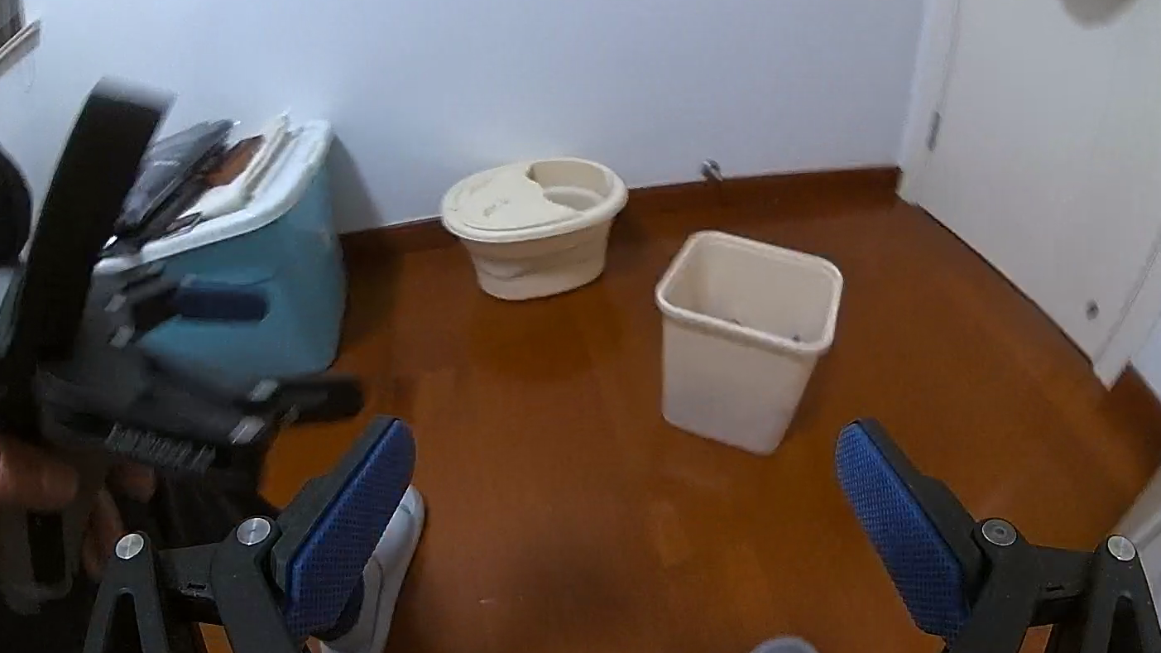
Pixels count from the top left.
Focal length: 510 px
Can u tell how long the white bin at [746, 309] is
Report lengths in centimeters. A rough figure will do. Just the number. 31
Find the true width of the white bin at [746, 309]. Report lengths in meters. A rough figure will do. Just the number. 0.21
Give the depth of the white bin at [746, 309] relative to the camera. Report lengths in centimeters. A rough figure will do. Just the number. 82
